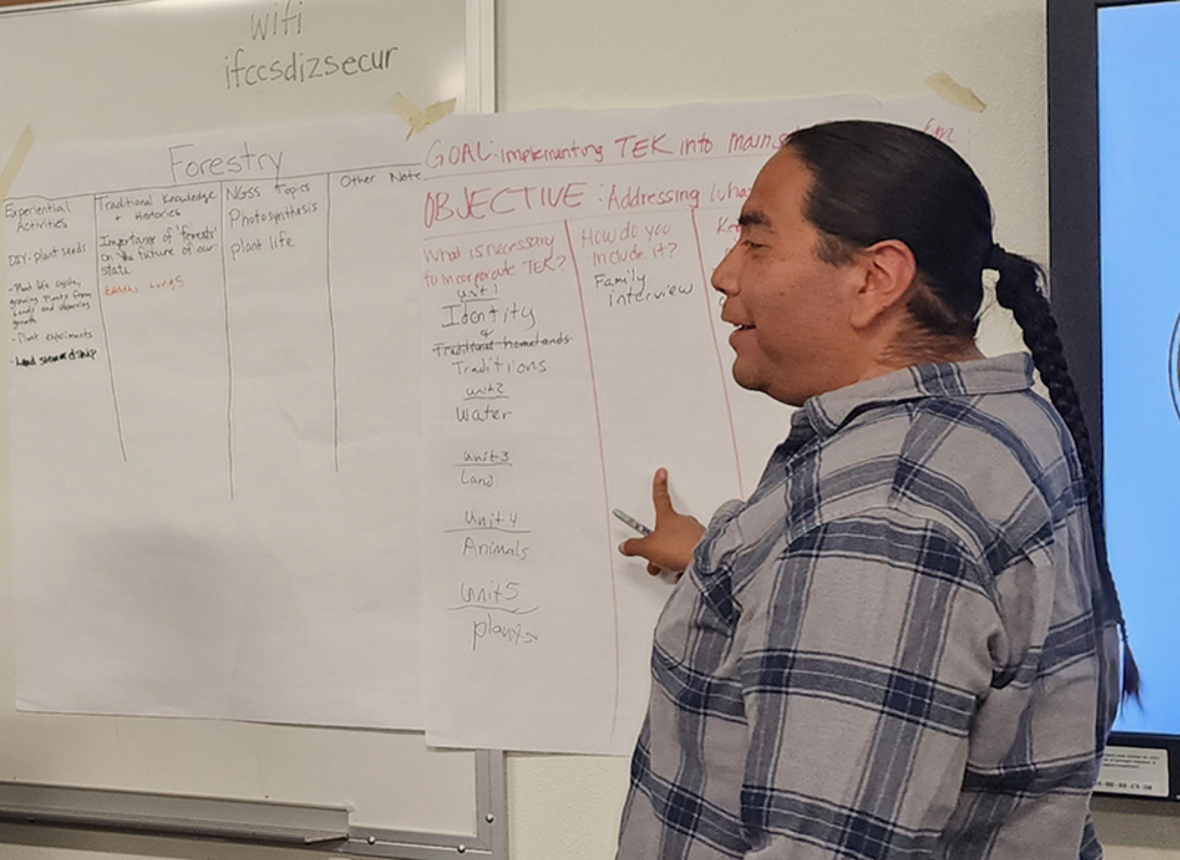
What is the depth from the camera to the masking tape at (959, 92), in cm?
152.1
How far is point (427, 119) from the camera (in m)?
1.664
